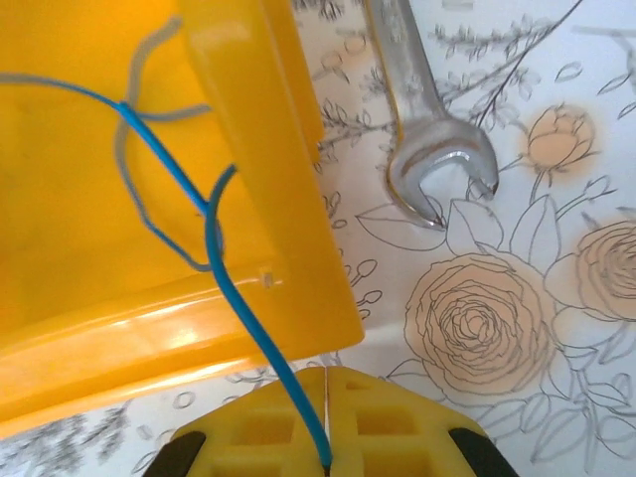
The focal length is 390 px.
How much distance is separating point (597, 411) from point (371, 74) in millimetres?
112

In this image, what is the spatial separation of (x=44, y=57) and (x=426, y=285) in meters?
0.16

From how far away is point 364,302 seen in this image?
11.2cm

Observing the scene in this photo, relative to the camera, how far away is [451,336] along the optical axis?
0.11 m

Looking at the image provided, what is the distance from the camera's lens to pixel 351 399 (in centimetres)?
7.3

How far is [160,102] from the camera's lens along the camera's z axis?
13.2 cm

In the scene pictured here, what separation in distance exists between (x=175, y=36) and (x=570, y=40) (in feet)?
0.41

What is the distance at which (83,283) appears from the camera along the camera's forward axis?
0.417 ft

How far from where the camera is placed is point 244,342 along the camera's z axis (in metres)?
0.08

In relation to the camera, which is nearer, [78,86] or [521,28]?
[521,28]

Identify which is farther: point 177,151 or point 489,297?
point 177,151

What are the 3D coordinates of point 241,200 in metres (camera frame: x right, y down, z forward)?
(-0.025, -0.012, 0.122)

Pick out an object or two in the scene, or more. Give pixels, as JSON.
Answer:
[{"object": "open yellow plastic bin", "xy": [268, 149]}, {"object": "thin blue wire", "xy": [212, 243]}]

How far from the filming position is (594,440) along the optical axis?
96mm

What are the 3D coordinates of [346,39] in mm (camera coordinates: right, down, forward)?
(8, -64, 124)

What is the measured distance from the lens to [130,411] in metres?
0.12
